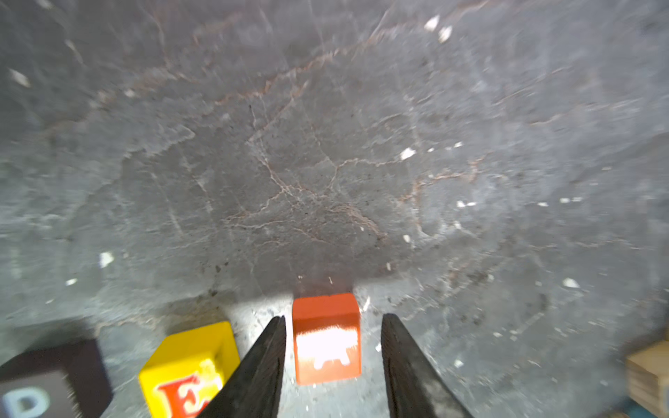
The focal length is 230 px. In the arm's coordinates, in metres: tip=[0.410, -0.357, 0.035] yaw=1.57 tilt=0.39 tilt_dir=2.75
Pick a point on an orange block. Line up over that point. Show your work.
Orange block: pixel (326, 337)
Where the gripper would land: (333, 325)
Offset right in the image ≈ -0.003 m
Offset up in the image ≈ -0.005 m
Image right, in the arm's axes = (cos(yaw), sin(yaw)) = (cos(1.57), sin(1.57)) = (0.001, 1.000)
Image up, in the arm's axes = (-sin(yaw), cos(yaw)) = (-1.000, 0.001)
Move = offset right * image right + offset up * image up = -0.003 * (0.001, 1.000) + (-0.005) * (-1.000, 0.001) = (0.005, -0.003) m
Target = tip + move = (0.410, -0.357) + (0.005, -0.003) = (0.415, -0.360) m
Length of the move = sqrt(0.005^2 + (-0.003)^2) = 0.006 m
Lined up to begin with (within 0.02 m)? 0.006 < 0.02, so yes
